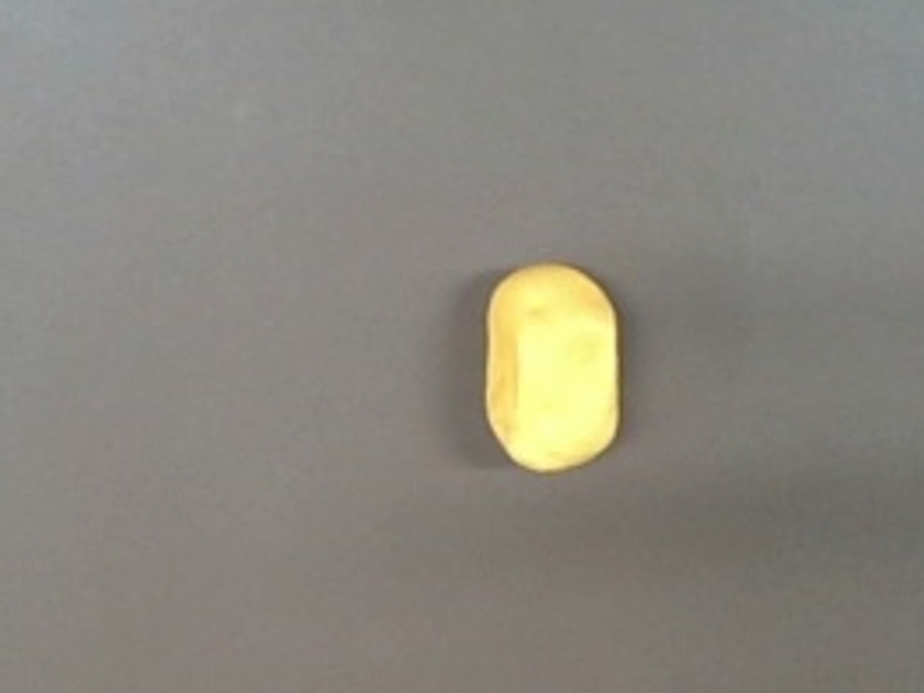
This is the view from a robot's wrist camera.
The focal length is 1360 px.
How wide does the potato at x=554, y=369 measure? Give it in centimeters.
I'd say 6.1 cm.
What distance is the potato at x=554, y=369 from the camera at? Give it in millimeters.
Somewhere near 598 mm.
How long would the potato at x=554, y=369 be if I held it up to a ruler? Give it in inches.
My estimate is 3.7 in.
